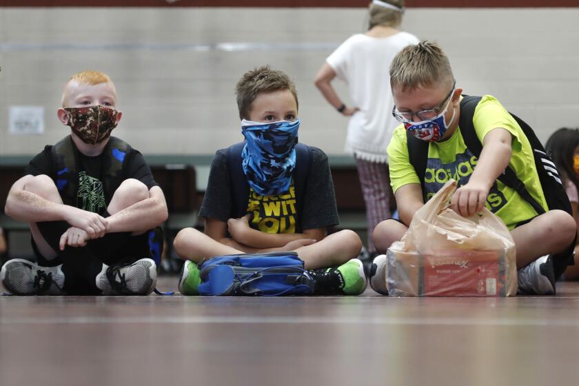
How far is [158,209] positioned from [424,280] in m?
1.04

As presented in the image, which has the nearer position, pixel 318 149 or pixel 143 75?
pixel 318 149

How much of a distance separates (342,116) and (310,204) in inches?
291

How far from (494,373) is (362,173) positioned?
7.05m

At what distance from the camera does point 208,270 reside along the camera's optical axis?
16.1ft

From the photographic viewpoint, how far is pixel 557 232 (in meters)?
4.99

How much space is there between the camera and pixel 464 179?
5.28m

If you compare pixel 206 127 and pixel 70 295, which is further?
pixel 206 127

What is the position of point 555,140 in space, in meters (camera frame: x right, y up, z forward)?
(1.33, 0.26, 7.80)

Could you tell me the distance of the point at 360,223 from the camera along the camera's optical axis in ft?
39.9

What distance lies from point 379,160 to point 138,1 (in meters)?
4.60

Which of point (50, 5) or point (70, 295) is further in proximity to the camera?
point (50, 5)

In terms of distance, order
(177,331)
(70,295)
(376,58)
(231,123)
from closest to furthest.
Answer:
(177,331) < (70,295) < (376,58) < (231,123)

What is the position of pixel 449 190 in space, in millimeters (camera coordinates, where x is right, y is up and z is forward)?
(488, 7, 4742)

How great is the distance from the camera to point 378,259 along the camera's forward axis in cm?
522

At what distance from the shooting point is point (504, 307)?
12.8 ft

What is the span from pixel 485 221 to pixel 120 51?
336 inches

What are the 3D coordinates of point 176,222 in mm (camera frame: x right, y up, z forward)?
(-890, -230, 12224)

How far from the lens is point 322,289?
16.9 feet

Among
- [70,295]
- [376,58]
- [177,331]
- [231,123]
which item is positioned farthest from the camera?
[231,123]

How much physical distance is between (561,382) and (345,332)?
0.95 m

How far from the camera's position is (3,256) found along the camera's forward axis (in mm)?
12570

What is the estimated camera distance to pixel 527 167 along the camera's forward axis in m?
5.27
